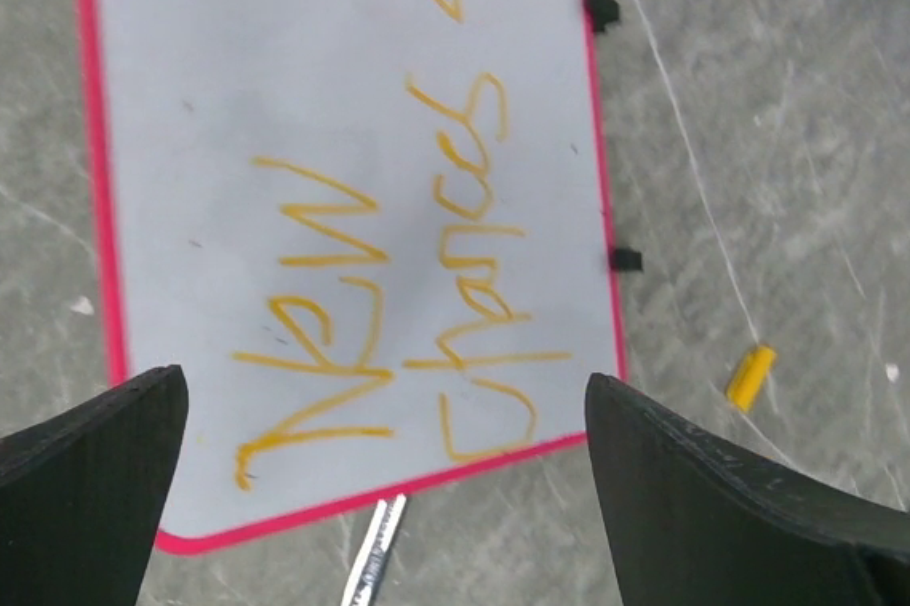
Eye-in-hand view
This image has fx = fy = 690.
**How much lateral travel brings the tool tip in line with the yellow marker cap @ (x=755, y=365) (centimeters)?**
22 centimeters right.

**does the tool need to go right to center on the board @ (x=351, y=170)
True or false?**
False.

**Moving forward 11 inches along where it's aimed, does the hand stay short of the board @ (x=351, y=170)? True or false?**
False.

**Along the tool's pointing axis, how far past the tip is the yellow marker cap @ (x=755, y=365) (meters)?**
0.16 meters.

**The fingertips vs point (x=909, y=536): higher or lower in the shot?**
Higher.

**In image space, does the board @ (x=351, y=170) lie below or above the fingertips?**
Above.

